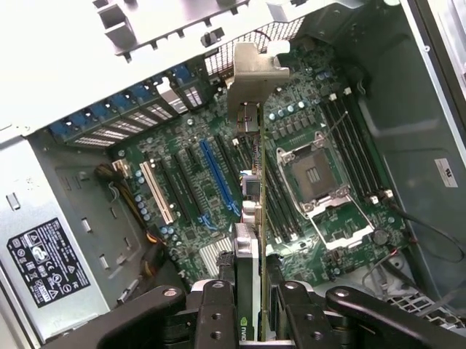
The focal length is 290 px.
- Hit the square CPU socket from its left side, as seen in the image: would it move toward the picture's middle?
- No
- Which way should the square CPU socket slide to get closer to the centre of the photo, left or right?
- Left
